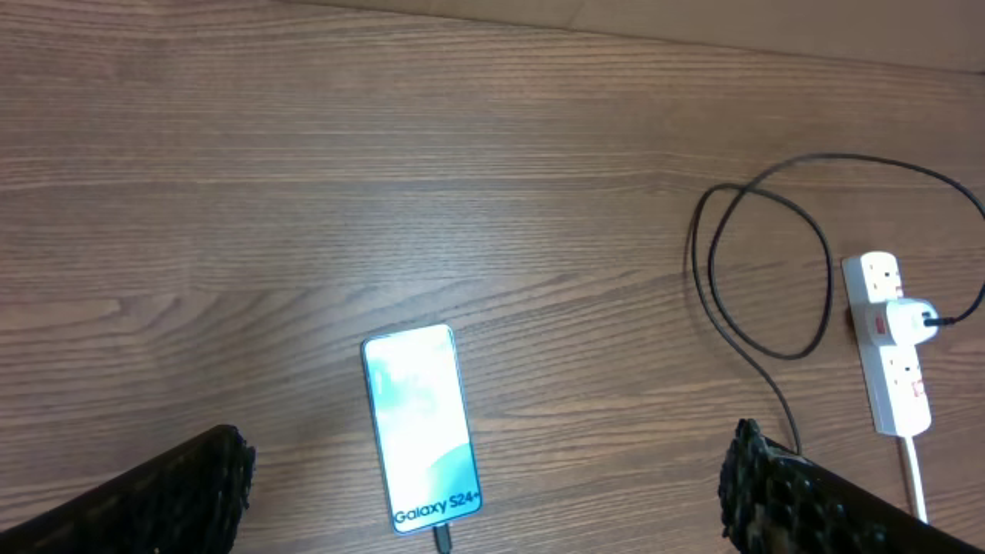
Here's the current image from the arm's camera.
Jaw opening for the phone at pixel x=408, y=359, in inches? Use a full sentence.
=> To grasp the phone at pixel x=408, y=359, the gripper must open about 2.9 inches.
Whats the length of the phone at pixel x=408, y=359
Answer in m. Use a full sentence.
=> Based on the photo, the length of the phone at pixel x=408, y=359 is estimated at 0.158 metres.
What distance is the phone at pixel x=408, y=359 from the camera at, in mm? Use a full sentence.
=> The range from the camera to the phone at pixel x=408, y=359 is 415 millimetres.
